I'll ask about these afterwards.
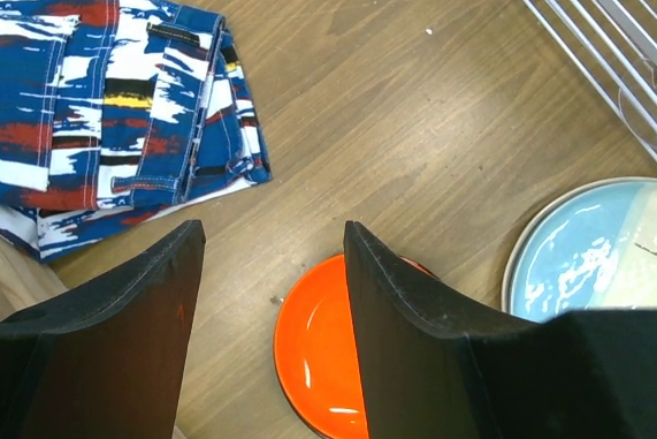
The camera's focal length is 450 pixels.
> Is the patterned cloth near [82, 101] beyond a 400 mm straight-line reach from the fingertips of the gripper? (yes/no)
No.
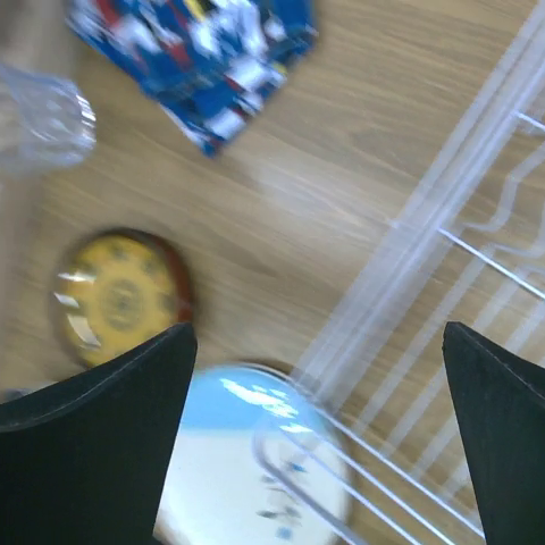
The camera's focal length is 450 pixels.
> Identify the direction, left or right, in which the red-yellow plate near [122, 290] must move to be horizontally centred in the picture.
Right.
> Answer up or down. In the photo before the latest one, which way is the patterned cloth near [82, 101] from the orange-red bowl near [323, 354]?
Up.
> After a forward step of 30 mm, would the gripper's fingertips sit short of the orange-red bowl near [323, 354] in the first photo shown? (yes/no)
Yes.
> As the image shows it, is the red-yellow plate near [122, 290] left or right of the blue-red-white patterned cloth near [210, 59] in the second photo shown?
Left.
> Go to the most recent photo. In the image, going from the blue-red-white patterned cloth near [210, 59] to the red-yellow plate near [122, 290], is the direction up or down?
Down.
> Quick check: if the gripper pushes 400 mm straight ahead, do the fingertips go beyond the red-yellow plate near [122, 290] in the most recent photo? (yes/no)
Yes.
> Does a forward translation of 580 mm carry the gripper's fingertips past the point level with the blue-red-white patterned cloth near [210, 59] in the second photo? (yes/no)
Yes.
